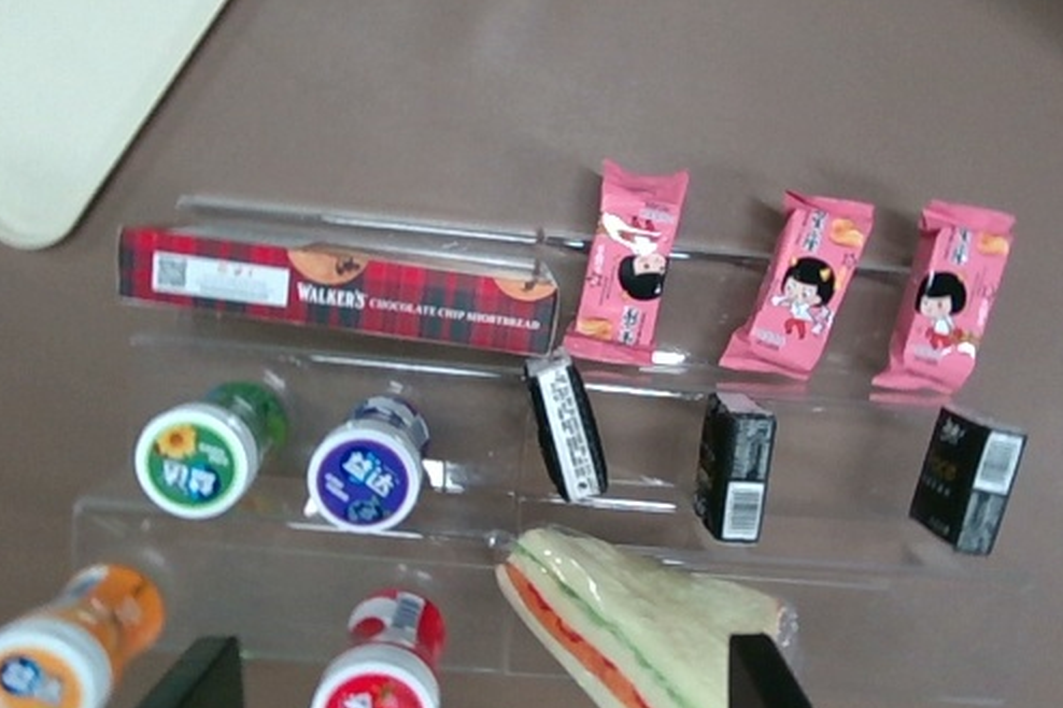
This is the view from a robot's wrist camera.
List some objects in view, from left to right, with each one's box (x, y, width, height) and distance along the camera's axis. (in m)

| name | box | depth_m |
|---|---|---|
| red plaid cookie box | [118, 226, 441, 129] | 0.447 |
| small black box | [525, 349, 84, 155] | 0.435 |
| pink snack packet | [564, 161, 125, 203] | 0.505 |
| small black box | [693, 394, 84, 148] | 0.441 |
| pink snack packet | [719, 192, 155, 187] | 0.505 |
| pink snack packet | [871, 200, 145, 194] | 0.509 |
| small black box | [910, 407, 116, 148] | 0.453 |

